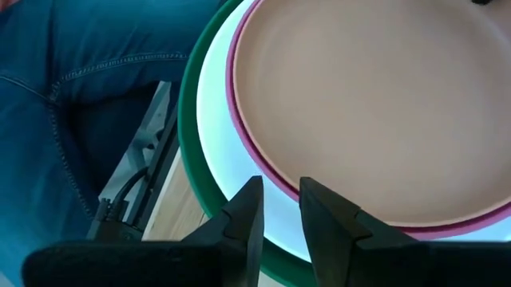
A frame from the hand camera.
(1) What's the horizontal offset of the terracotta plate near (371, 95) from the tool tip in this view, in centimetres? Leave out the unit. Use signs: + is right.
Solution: +6.8
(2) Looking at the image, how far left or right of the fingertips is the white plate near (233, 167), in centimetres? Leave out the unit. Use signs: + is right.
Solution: -2.9
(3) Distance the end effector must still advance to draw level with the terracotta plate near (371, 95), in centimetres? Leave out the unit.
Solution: 8.7
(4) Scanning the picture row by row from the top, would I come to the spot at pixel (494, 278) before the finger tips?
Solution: no
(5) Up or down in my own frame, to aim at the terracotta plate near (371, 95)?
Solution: up
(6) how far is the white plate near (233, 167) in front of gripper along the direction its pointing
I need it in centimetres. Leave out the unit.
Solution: 6.7
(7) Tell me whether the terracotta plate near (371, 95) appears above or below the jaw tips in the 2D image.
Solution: above
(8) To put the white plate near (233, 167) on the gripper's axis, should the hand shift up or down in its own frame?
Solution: down
